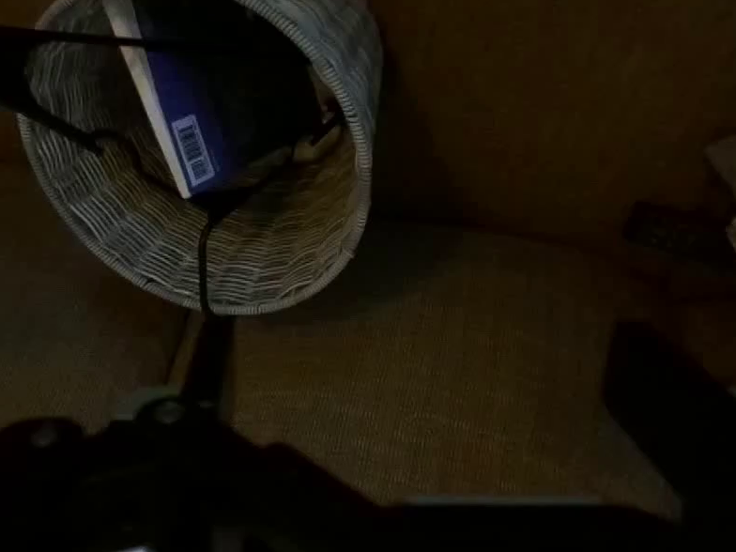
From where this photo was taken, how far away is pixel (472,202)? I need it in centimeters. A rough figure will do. 80
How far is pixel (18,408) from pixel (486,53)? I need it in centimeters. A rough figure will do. 58
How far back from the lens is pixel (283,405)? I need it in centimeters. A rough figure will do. 65
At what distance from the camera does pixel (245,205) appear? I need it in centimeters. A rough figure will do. 67
